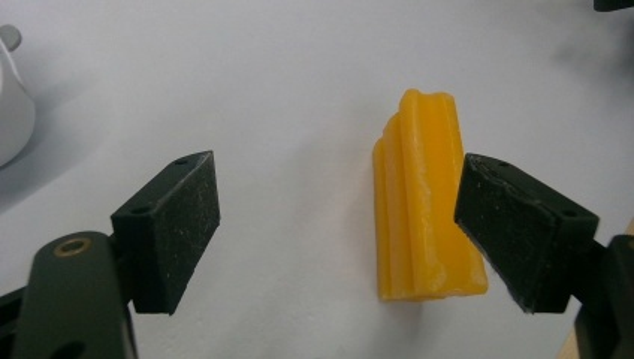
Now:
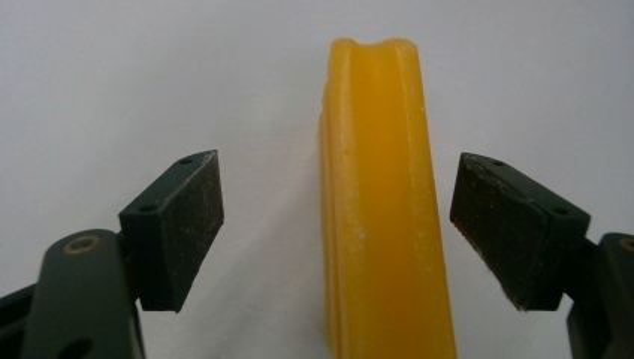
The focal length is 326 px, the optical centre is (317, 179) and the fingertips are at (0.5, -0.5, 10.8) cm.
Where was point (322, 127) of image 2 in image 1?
[382, 148]
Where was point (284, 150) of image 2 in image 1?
[348, 164]
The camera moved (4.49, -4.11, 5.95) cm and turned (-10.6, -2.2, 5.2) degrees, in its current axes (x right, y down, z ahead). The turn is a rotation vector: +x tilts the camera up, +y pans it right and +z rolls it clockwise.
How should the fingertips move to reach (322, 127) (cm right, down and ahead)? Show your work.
Same point in image 1: (382, 148)
Lens distortion: small
With the camera's turn undone = (382, 148) rotated by (10.6, 2.2, -5.2) degrees = (392, 78)
Disparity in x = 392 - 322 = 70 px
Pixels from centre = 392 - 317 = 75 px
Depth = (focal length * move right - pixels from centre * move ahead) / disparity = (326 * 4.49 - 75 * 5.95) / 70 = (1463.74 - 446.25) / 70 = 1017.49 / 70 = 14.5 cm
Right of the camera = (x - centre x) * depth / focal length = (322 - 317) * 14.5 / 326 = 0.2 cm
Down from the camera = (y - centre y) * depth / focal length = (127 - 179) * 14.5 / 326 = -2.3 cm
From the fingertips = (right, down, depth) - fingertips = (0.2, -2.3, 14.5) - (0.5, -0.5, 10.8) = (-0.3, -1.8, 3.7) cm
If I closed now, would that point be between the fingertips? no
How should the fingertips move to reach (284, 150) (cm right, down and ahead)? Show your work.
Same point in image 1: (348, 164)
Lens distortion: small
With the camera's turn undone = (348, 164) rotated by (10.6, 2.2, -5.2) degrees = (357, 99)
Disparity in x = 357 - 284 = 73 px
Pixels from centre = 357 - 317 = 40 px
Depth = (focal length * move right - pixels from centre * move ahead) / disparity = (326 * 4.49 - 40 * 5.95) / 73 = (1463.74 - 238) / 73 = 1225.74 / 73 = 16.8 cm
Right of the camera = (x - centre x) * depth / focal length = (284 - 317) * 16.8 / 326 = -1.7 cm
Down from the camera = (y - centre y) * depth / focal length = (150 - 179) * 16.8 / 326 = -1.5 cm
From the fingertips = (right, down, depth) - fingertips = (-1.7, -1.5, 16.8) - (0.5, -0.5, 10.8) = (-2.2, -1.0, 6.0) cm
If I closed now, would that point be between the fingertips? no
